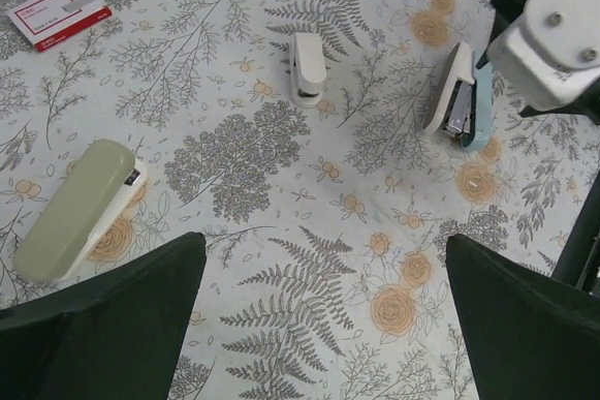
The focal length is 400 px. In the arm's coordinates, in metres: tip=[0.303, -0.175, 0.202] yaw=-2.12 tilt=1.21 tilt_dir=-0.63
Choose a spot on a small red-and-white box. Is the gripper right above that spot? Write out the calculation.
Small red-and-white box: pixel (54, 17)
Going straight down, the gripper lands at: (279, 286)
Error right in the picture: about -0.197 m
Error up in the picture: about 0.212 m
Picture right, in the arm's axes = (cos(yaw), sin(yaw)) = (cos(-2.12), sin(-2.12)) = (-0.522, -0.853)
Picture up, in the arm's axes = (-sin(yaw), cos(yaw)) = (0.853, -0.522)
Move = error right * picture right + error up * picture up = -0.197 * (-0.522, -0.853) + 0.212 * (0.853, -0.522) = (0.284, 0.057) m
Goal = tip + move = (0.303, -0.175) + (0.284, 0.057) = (0.587, -0.118) m
Length of the move = sqrt(0.284^2 + 0.057^2) = 0.290 m
Lined up (within 0.02 m)? 0.290 >= 0.02, so no
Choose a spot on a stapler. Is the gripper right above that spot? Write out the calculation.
Stapler: pixel (106, 179)
Going straight down, the gripper lands at: (279, 286)
Error right in the picture: about -0.124 m
Error up in the picture: about 0.064 m
Picture right, in the arm's axes = (cos(yaw), sin(yaw)) = (cos(-2.12), sin(-2.12)) = (-0.522, -0.853)
Picture up, in the arm's axes = (-sin(yaw), cos(yaw)) = (0.853, -0.522)
Move = error right * picture right + error up * picture up = -0.124 * (-0.522, -0.853) + 0.064 * (0.853, -0.522) = (0.119, 0.072) m
Goal = tip + move = (0.303, -0.175) + (0.119, 0.072) = (0.422, -0.103) m
Length of the move = sqrt(0.119^2 + 0.072^2) = 0.139 m
Lined up (within 0.02 m)? 0.139 >= 0.02, so no
